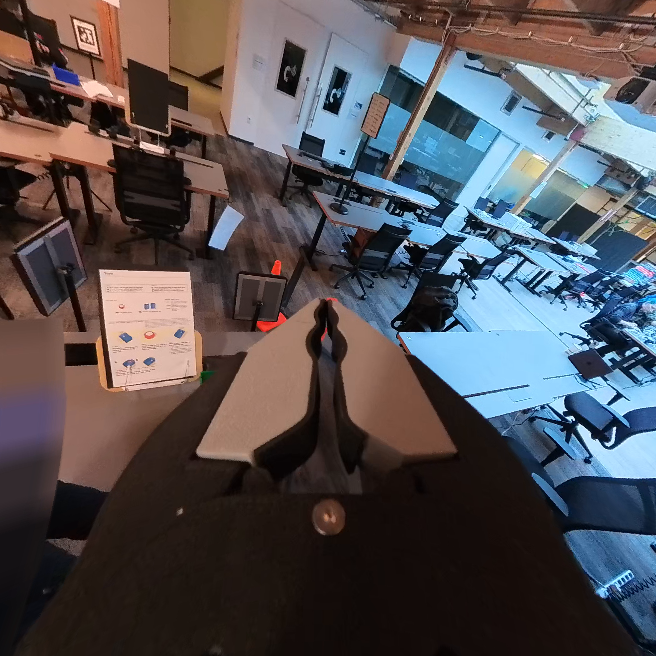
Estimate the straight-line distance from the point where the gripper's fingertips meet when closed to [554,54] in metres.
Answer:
5.412

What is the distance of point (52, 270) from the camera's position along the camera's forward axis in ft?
3.448

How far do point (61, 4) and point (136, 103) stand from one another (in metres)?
2.943

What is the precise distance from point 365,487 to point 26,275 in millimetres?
2039

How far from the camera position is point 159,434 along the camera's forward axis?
6.8 centimetres

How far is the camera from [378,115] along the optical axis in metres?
2.711

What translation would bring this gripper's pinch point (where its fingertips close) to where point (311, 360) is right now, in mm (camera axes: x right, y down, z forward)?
(-5, 25, -60)

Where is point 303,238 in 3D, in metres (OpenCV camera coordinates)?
(-0.377, -1.383, 4.242)

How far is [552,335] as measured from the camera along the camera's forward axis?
3243 mm

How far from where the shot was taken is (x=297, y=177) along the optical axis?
497.5 centimetres

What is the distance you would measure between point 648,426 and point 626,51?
3707mm

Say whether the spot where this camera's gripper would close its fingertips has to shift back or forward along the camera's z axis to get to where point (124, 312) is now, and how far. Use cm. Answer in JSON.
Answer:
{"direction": "forward", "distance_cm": 84.5}

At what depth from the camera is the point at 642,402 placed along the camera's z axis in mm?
4676

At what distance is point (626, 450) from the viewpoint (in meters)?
3.451

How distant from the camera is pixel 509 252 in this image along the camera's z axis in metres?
4.359

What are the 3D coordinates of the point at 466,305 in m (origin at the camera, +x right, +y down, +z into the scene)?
(2.402, -0.387, 4.761)

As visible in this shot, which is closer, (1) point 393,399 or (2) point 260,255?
(1) point 393,399

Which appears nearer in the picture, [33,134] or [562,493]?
[562,493]

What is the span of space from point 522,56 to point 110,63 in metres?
5.468

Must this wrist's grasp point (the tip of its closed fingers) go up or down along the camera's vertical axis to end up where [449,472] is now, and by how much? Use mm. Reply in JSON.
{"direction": "down", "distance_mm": 46}

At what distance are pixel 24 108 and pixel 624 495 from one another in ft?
19.256

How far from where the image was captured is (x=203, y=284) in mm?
2757

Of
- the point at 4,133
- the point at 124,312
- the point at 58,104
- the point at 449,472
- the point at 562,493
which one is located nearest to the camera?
the point at 449,472

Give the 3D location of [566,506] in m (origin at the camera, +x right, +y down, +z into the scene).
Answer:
(1.376, 1.031, 1.587)

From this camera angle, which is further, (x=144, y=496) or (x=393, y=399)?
(x=393, y=399)

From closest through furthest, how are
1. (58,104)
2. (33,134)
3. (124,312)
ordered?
(124,312)
(33,134)
(58,104)

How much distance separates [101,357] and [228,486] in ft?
4.020
